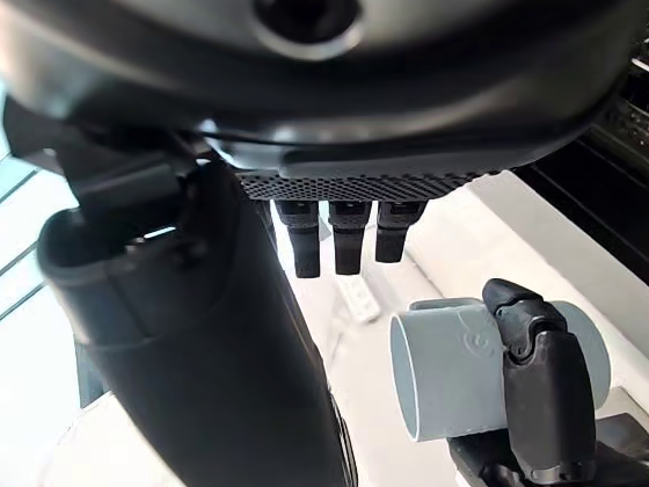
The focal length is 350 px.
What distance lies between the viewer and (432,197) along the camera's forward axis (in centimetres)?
9.2

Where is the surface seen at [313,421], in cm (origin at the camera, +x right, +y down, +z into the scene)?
(-0.2, 3.7, 7.1)

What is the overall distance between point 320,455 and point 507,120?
0.242 ft

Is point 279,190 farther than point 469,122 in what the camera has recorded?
Yes

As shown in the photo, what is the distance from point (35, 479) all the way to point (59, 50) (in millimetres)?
1162

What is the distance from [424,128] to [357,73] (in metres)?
0.014

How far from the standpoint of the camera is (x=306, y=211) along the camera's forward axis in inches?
5.60

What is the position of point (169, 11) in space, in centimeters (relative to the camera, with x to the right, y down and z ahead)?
(-1.8, -2.6, 4.1)

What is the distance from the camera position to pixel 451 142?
0.056 m

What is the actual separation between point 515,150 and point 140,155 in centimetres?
5.8

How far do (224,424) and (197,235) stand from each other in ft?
0.112

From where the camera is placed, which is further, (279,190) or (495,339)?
(495,339)

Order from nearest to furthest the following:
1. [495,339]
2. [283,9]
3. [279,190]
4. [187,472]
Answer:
[283,9] < [187,472] < [279,190] < [495,339]

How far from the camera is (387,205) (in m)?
0.145

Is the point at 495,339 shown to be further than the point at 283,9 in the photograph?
Yes

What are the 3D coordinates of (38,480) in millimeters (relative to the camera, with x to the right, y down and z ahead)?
(-673, 558, 806)

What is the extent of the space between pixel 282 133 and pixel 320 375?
0.052 m

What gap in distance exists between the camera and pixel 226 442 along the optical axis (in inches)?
2.46

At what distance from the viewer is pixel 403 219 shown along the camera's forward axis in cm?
14.6

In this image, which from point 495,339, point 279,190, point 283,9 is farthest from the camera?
point 495,339

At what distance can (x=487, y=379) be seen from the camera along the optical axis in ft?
0.525

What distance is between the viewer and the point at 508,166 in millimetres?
63

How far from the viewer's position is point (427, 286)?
0.674 meters
